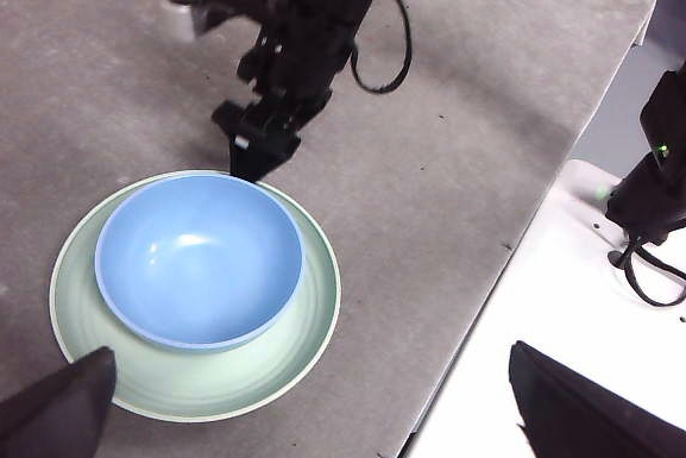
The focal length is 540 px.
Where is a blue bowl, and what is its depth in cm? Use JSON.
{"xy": [199, 257], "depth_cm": 42.4}
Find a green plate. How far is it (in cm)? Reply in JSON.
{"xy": [167, 383], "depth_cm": 35.7}
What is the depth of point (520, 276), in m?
0.462
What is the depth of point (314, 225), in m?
0.439
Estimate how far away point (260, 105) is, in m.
0.407
